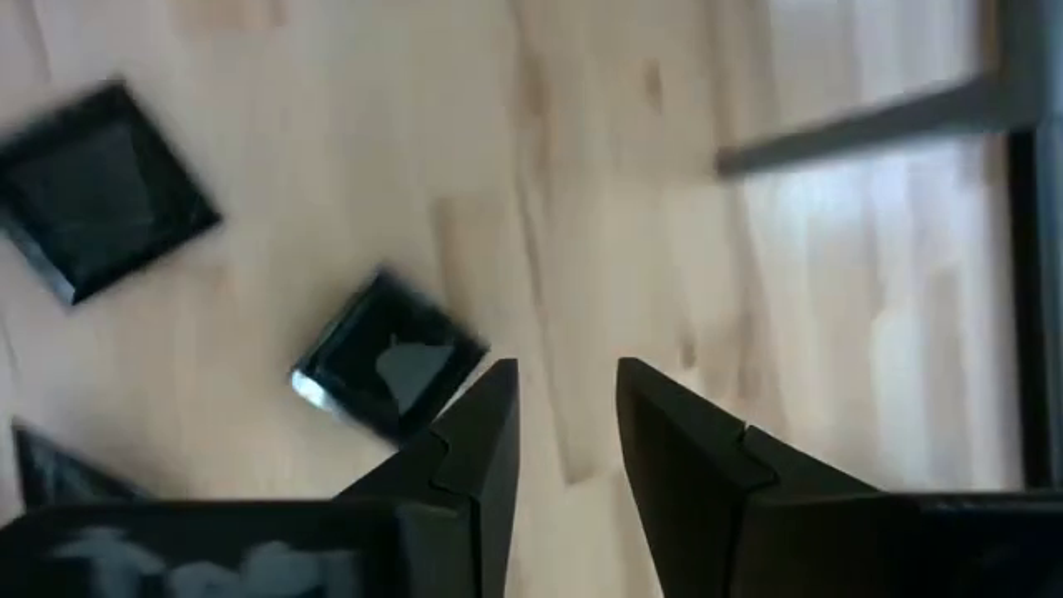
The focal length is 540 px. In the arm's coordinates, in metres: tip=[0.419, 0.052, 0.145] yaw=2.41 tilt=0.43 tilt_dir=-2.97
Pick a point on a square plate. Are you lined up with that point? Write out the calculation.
Square plate: pixel (391, 359)
Spot straight below the gripper: (464, 330)
Error right in the picture: about -0.032 m
Error up in the picture: about -0.012 m
Picture right, in the arm's axes = (cos(yaw), sin(yaw)) = (cos(2.41), sin(2.41)) = (-0.744, 0.668)
Picture up, in the arm's axes = (-sin(yaw), cos(yaw)) = (-0.668, -0.744)
Move = error right * picture right + error up * picture up = -0.032 * (-0.744, 0.668) + (-0.012) * (-0.668, -0.744) = (0.032, -0.012) m
Goal = tip + move = (0.419, 0.052) + (0.032, -0.012) = (0.451, 0.040) m
Length of the move = sqrt(0.032^2 + (-0.012)^2) = 0.034 m
Lined up (within 0.02 m)? 0.034 >= 0.02, so no
